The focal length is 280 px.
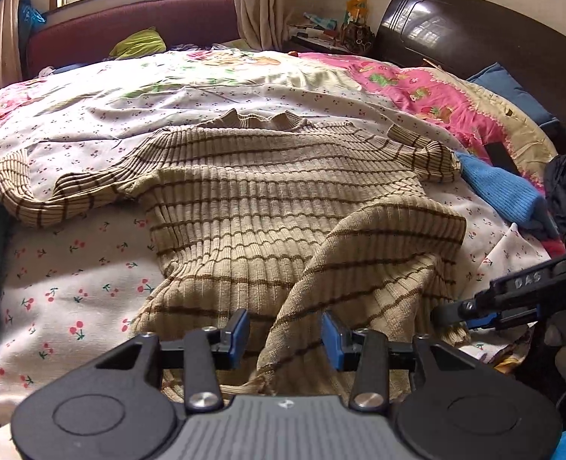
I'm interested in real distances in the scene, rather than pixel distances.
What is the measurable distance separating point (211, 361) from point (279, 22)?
214.3cm

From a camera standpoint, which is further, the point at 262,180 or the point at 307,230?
the point at 262,180

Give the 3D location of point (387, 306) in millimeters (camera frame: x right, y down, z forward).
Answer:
(83, 60, 206)

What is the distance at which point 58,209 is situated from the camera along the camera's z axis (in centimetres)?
22.5

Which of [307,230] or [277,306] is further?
[307,230]

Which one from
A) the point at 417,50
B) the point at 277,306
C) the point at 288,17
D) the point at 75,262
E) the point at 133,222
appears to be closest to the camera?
the point at 277,306

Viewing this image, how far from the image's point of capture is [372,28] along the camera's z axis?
1413 mm

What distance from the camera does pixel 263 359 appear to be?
0.543 ft

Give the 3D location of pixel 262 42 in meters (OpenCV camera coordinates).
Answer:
(-0.148, -1.316, 1.661)

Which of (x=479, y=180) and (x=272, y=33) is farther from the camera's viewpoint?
(x=272, y=33)

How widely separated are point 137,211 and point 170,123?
8.65 inches

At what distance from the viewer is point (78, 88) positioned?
601 millimetres

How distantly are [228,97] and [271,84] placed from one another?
119mm

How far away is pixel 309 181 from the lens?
13.55 inches

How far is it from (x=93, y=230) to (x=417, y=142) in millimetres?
584

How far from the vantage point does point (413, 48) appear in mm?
1061

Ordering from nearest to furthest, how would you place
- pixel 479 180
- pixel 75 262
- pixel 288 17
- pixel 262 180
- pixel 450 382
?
1. pixel 450 382
2. pixel 75 262
3. pixel 262 180
4. pixel 479 180
5. pixel 288 17

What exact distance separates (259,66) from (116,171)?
26.83 inches

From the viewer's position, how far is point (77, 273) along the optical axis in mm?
218

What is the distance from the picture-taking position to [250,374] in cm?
16.9

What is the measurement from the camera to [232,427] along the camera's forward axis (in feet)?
0.158

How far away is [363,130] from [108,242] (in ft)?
1.515

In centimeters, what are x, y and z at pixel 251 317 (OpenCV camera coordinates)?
(-2.2, 5.9, 18.4)
